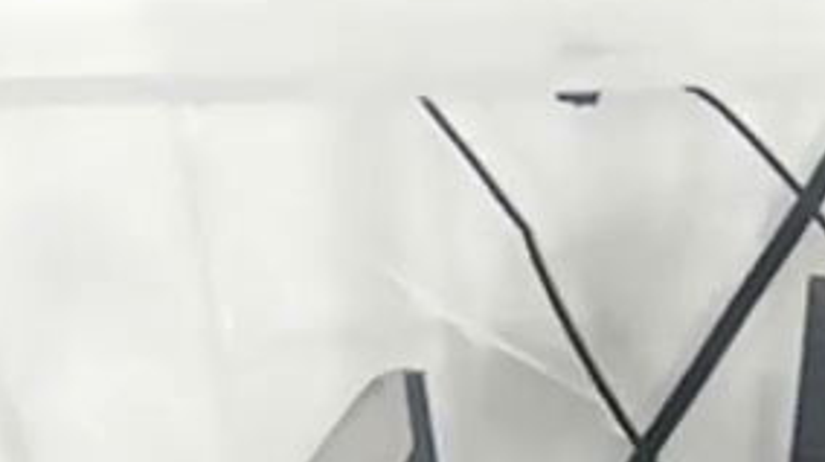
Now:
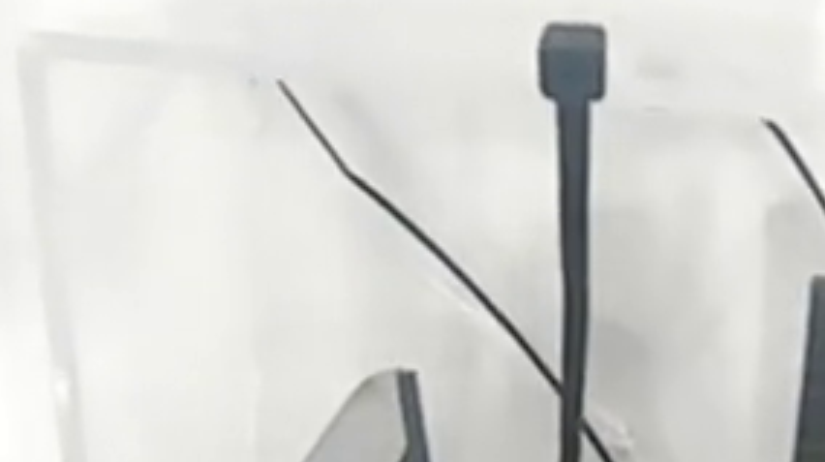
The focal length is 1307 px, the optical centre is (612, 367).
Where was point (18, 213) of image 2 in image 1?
[46, 278]
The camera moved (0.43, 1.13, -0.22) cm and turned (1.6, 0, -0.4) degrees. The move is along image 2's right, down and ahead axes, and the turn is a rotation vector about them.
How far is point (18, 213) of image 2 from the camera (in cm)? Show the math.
In image 1: (46, 278)
Lens distortion: small
Without the rotation = (46, 278) rotated by (-1.6, 0, 0.4) degrees = (47, 311)
Shift in y = 311 - 213 = 98 px
Pixels from centre = 311 - 367 = -56 px
Depth = (focal length * move down - pixels from centre * move ahead) / shift = (1307 * 1.13 - (-56) * (-0.22)) / 98 = (1476.91 - 12.32) / 98 = 1464.59 / 98 = 14.9 cm
